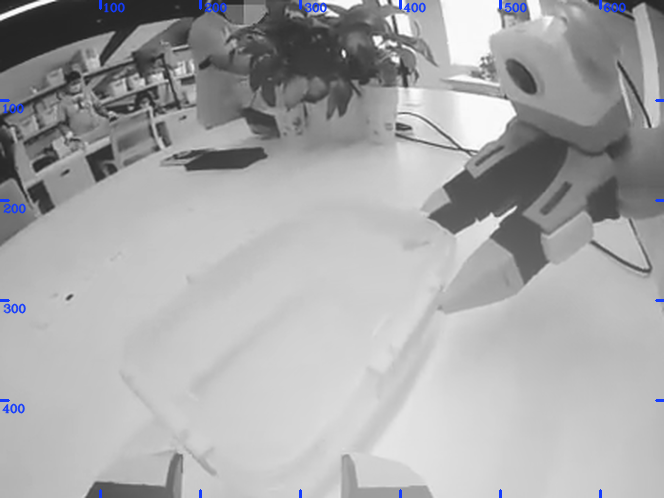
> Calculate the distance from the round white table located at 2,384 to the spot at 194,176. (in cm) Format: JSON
{"estimate_cm": 47.4}
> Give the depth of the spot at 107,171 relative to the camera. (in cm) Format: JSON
{"estimate_cm": 234.9}
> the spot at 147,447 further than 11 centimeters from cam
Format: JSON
{"estimate": true}
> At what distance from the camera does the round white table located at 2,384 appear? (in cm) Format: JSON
{"estimate_cm": 17.2}
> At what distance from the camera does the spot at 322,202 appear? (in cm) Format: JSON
{"estimate_cm": 40.2}
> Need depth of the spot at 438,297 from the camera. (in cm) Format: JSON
{"estimate_cm": 16.9}
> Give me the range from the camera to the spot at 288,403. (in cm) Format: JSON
{"estimate_cm": 16.6}
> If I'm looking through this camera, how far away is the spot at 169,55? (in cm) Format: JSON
{"estimate_cm": 336.9}
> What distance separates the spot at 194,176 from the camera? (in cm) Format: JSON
{"estimate_cm": 56.6}
